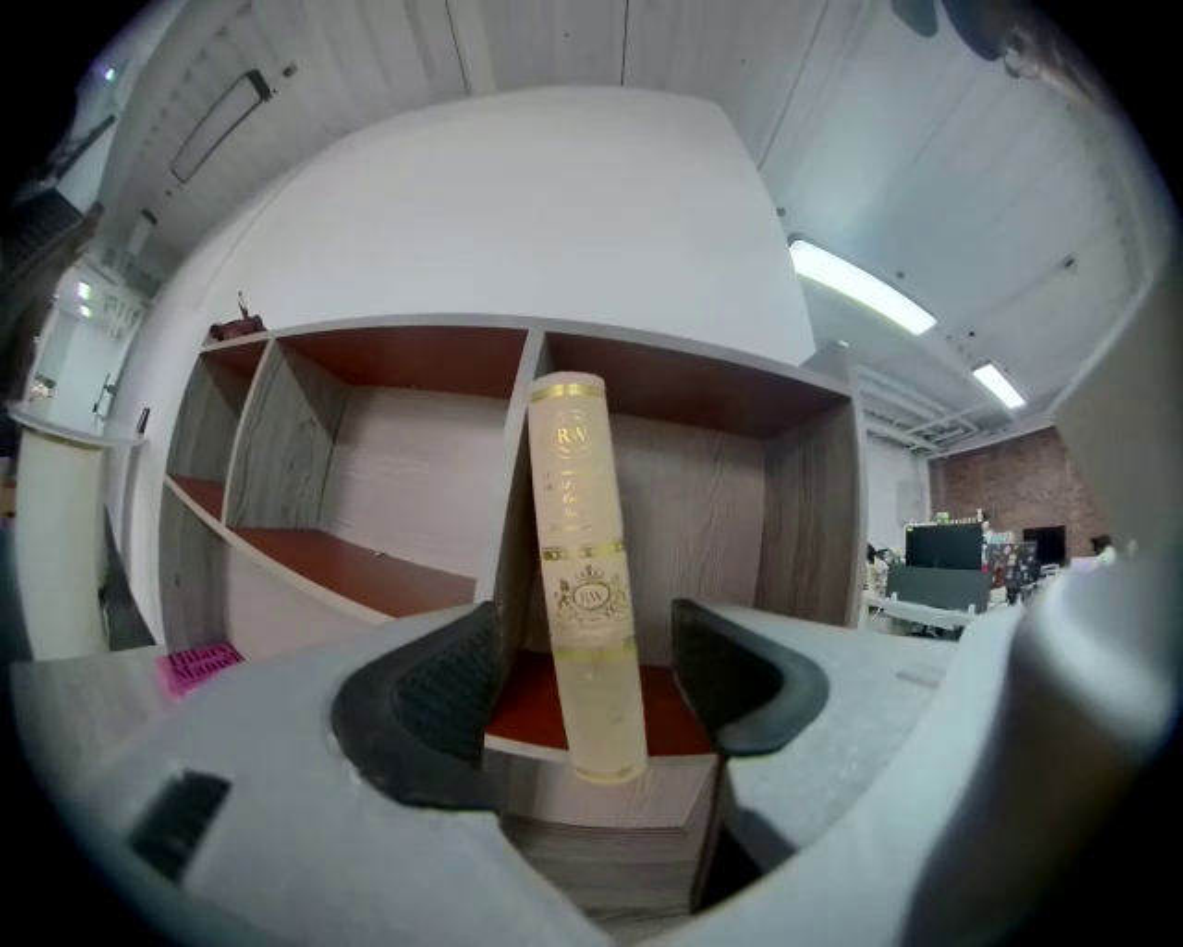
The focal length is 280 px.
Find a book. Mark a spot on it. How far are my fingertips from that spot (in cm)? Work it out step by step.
Where the fingertips would meet: at (612, 597), depth ≈ 11.0 cm
Book: at (583, 557), depth ≈ 12.5 cm
Ahead = object depth - fingertip depth = 12.5 - 11.0 = 1.5 cm
Right of the fingertips ≈ -1.3 cm
Down from the fingertips ≈ -1.2 cm
Distance = √(ahead² + right² + down²) = √(1.5² + (-1.3)² + (-1.2)²) = 2.3 cm
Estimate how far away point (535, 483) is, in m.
0.14
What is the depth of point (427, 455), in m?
0.29
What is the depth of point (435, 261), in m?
0.35
